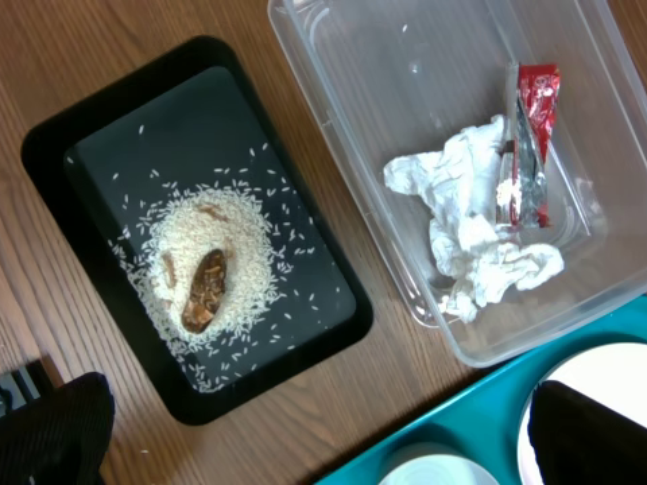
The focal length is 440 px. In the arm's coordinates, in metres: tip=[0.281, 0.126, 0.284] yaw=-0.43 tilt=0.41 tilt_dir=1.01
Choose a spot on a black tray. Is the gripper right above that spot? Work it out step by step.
Black tray: at (185, 99)
Spot straight below the gripper: (303, 265)
Gap right in the picture ≈ -0.101 m
Gap up in the picture ≈ 0.142 m
Picture right, in the arm's axes = (cos(yaw), sin(yaw)) = (cos(-0.43), sin(-0.43)) = (0.909, -0.417)
Picture up, in the arm's axes = (-sin(yaw), cos(yaw)) = (0.417, 0.909)
Move = gap right · picture right + gap up · picture up = -0.101 · (0.909, -0.417) + 0.142 · (0.417, 0.909) = (-0.033, 0.171) m
Target = tip + move = (0.281, 0.126) + (-0.033, 0.171) = (0.248, 0.297) m
Distance to move = √((-0.033)² + 0.171²) = 0.174 m
Lined up (within 0.02 m)? 0.174 ≥ 0.02, so no
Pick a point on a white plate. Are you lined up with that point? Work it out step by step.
White plate: at (632, 376)
Spot straight below the gripper: (303, 265)
Gap right in the picture ≈ 0.297 m
Gap up in the picture ≈ -0.097 m
Picture right, in the arm's axes = (cos(yaw), sin(yaw)) = (cos(-0.43), sin(-0.43)) = (0.909, -0.417)
Picture up, in the arm's axes = (-sin(yaw), cos(yaw)) = (0.417, 0.909)
Move = gap right · picture right + gap up · picture up = 0.297 · (0.909, -0.417) + (-0.097) · (0.417, 0.909) = (0.230, -0.212) m
Target = tip + move = (0.281, 0.126) + (0.230, -0.212) = (0.511, -0.086) m
Distance to move = √(0.230² + (-0.212)²) = 0.313 m
Lined up (within 0.02 m)? 0.313 ≥ 0.02, so no
